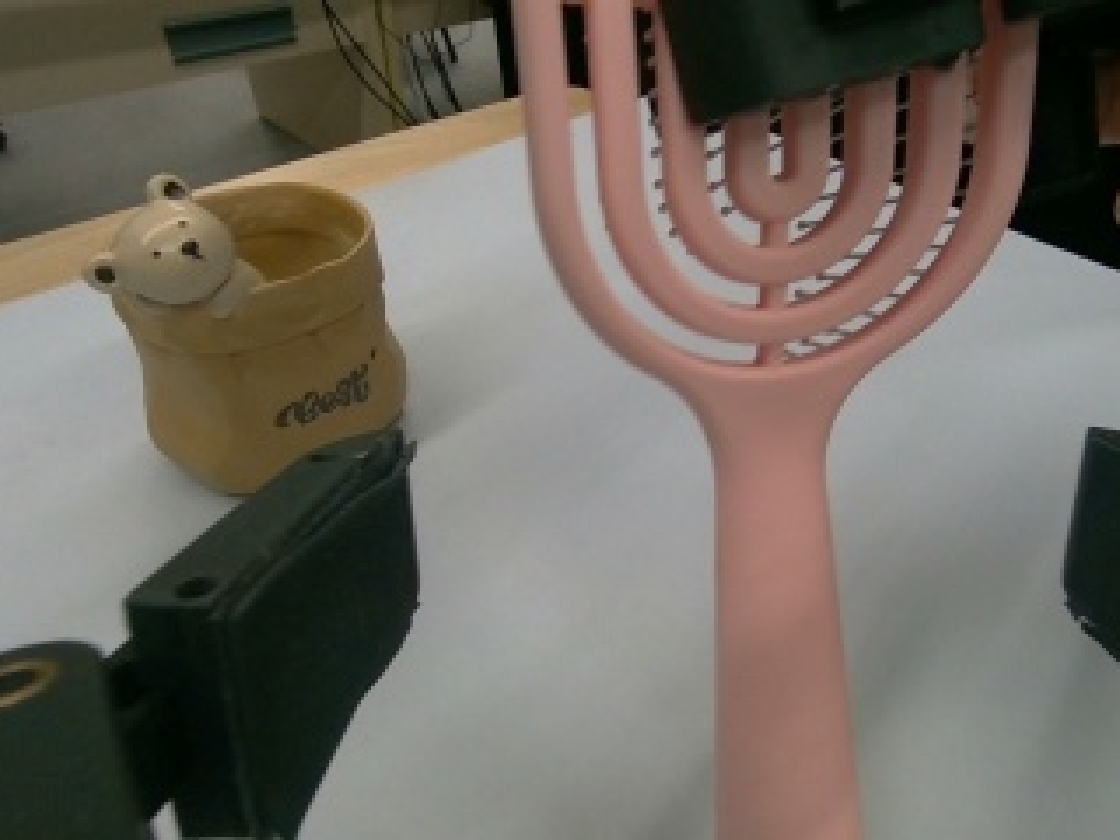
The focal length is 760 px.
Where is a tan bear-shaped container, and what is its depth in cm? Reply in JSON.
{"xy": [271, 372], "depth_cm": 23.1}
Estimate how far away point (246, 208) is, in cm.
26.1
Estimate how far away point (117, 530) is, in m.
0.244
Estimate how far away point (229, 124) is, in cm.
186.6
